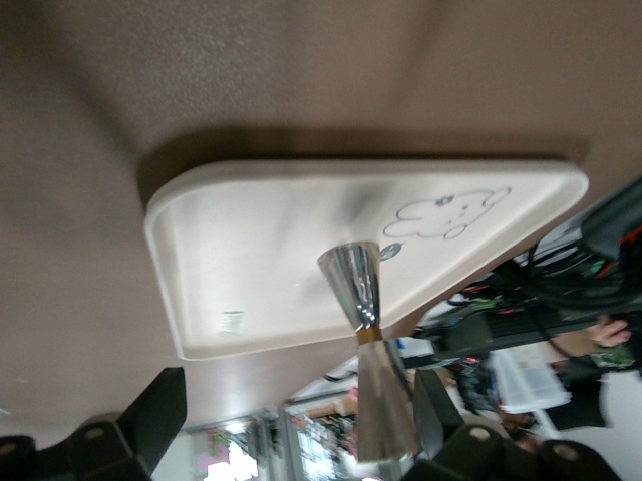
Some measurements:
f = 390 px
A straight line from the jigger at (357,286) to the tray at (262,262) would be 0.059 m long.
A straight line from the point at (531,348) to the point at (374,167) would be 0.749 m long.
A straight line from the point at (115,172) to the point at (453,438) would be 0.137 m long.
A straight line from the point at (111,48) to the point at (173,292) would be 0.159 m long.
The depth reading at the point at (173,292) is 0.231 m.
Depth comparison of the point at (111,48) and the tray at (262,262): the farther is the tray at (262,262).
